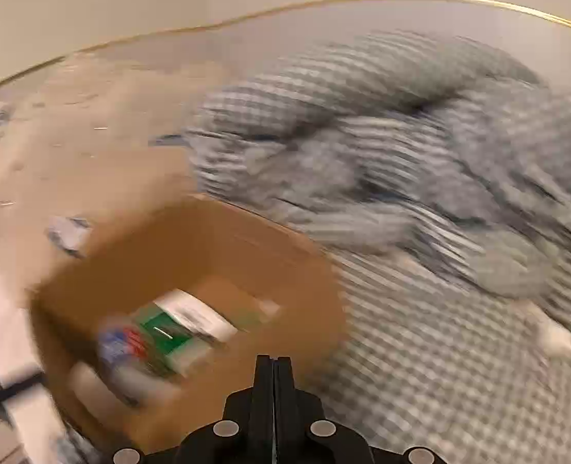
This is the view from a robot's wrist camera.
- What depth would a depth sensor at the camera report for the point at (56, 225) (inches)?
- The depth is 22.2 inches.
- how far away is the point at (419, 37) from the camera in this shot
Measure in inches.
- It's 15.9 inches away.
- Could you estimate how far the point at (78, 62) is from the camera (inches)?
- About 37.6 inches from the camera.
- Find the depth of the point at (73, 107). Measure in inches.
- Approximately 38.0 inches.
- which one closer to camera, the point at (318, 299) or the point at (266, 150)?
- the point at (318, 299)
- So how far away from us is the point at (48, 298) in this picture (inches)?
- 12.1 inches from the camera.
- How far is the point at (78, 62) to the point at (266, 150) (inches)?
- Roughly 42.7 inches in a straight line.
